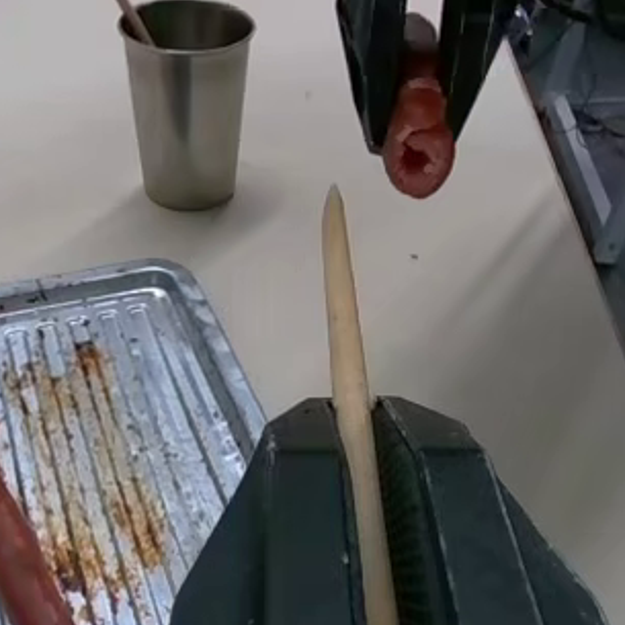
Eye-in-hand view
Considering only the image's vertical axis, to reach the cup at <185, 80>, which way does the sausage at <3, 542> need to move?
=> Up
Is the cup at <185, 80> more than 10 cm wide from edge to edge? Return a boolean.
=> False
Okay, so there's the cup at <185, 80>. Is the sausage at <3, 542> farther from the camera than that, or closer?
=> Closer
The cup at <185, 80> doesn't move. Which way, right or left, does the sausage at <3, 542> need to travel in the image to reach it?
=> Right
